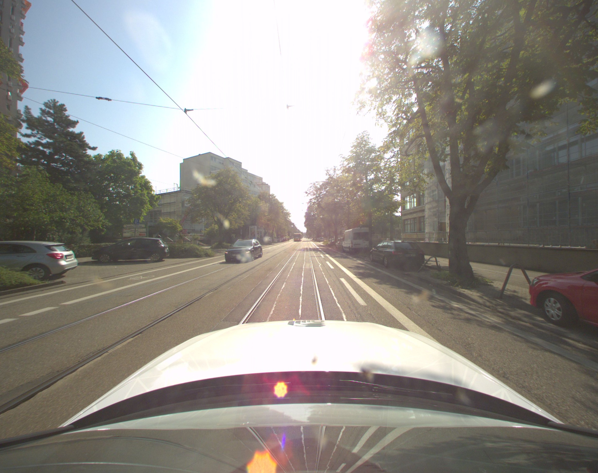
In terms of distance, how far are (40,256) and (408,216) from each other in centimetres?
4262

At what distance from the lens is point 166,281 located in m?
7.96

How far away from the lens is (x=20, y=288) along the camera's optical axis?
257 inches

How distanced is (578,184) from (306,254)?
59.7ft

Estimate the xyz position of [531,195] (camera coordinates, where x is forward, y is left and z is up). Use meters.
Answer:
(16.46, -16.82, 2.90)

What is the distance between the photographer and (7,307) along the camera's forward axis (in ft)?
16.6

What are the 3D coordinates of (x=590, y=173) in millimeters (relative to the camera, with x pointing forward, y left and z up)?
(14366, -18416, 3935)

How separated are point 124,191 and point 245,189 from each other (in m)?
13.8

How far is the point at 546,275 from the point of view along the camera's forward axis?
14.2ft

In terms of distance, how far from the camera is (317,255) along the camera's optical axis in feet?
61.6

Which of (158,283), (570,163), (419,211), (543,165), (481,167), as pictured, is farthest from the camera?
(419,211)

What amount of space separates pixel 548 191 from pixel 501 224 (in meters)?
4.85

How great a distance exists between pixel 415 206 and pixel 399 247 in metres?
29.9

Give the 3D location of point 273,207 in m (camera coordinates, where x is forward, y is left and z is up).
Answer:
(60.41, 7.92, 7.37)

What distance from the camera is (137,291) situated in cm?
652

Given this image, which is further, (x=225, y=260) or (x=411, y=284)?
(x=225, y=260)

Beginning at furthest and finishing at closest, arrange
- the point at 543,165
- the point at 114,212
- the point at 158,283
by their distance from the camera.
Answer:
the point at 114,212 → the point at 543,165 → the point at 158,283

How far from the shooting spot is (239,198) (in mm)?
31335

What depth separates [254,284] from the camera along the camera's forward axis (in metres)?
7.13

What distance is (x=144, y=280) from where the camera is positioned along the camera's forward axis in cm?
840

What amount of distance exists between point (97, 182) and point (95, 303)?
27.6m

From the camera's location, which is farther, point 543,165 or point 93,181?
point 93,181

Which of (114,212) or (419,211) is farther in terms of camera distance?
(419,211)
